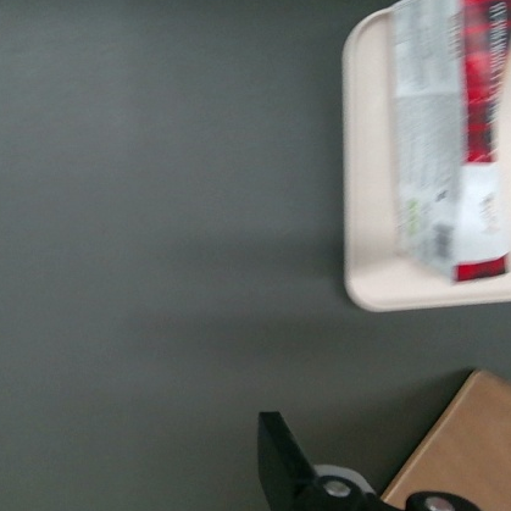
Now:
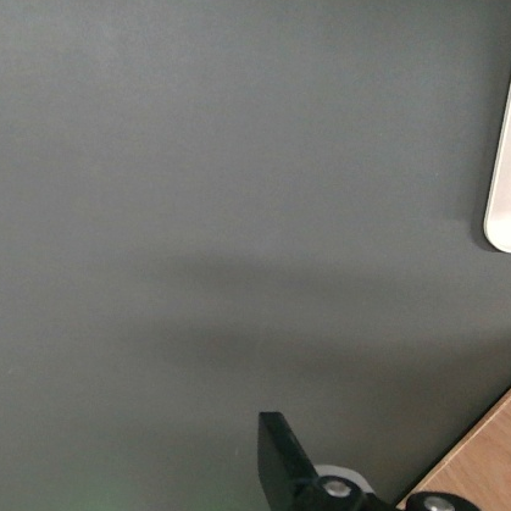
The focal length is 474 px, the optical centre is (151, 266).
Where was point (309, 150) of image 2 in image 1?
[138, 218]
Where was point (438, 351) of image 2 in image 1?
[327, 419]
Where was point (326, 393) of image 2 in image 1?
[212, 475]
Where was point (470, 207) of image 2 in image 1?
[329, 260]
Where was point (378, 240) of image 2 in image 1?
[235, 307]
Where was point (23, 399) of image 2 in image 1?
out of view
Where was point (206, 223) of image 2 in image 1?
[44, 308]
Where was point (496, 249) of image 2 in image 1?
[369, 302]
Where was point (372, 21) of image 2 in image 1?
[179, 72]
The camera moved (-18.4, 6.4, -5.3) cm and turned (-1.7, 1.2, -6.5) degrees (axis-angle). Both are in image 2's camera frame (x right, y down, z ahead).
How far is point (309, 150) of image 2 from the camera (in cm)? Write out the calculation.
Same point in image 1: (138, 218)
Lens distortion: small
With the camera's turn undone = (138, 218) rotated by (1.7, -1.2, 6.5) degrees = (134, 202)
Shift in x = 134 - 309 = -175 px
Pixels from centre = 134 - 151 = -17 px
Depth = (focal length × move right - pixels from centre × move ahead) / shift = (474 × (-18.4) - (-17) × (-5.3)) / (-175) = (-8721.6 - 90.1) / (-175) = -8811.7 / (-175) = 50.4 cm
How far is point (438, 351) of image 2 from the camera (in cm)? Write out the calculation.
Same point in image 1: (327, 419)
Lens distortion: small
With the camera's turn undone = (327, 419) rotated by (1.7, -1.2, 6.5) degrees = (297, 421)
Shift in x = 297 - 438 = -141 px
Pixels from centre = 297 - 151 = 146 px
Depth = (focal length × move right - pixels from centre × move ahead) / shift = (474 × (-18.4) - 146 × (-5.3)) / (-141) = (-8721.6 - (-773.8)) / (-141) = -7947.8 / (-141) = 56.4 cm
